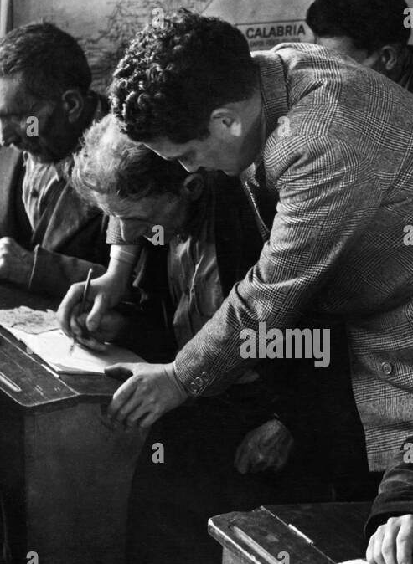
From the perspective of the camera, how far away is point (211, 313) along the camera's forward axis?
2.91 metres

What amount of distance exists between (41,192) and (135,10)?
53cm

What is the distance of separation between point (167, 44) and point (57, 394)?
84 cm

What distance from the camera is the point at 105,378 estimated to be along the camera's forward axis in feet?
9.55

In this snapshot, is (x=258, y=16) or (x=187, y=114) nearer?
(x=187, y=114)

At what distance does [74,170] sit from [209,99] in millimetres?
475

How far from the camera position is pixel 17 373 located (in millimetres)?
2938

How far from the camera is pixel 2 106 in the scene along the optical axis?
3.16 metres

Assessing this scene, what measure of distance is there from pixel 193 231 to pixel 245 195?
16 cm

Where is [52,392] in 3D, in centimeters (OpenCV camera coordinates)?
(-35, 25, 284)

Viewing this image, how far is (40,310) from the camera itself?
3249mm

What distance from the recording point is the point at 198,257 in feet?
9.45

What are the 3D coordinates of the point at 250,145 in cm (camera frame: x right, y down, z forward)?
(9, -28, 256)

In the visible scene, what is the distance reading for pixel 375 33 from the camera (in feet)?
10.7

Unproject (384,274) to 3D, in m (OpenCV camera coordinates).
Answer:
(0.38, -0.02, 2.62)

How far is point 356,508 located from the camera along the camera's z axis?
240 cm

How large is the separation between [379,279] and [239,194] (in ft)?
1.22

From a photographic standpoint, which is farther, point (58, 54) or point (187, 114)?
point (58, 54)

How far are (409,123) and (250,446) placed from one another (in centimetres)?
84

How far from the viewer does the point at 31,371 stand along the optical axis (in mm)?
2954

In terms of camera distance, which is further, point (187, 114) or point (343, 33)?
point (343, 33)
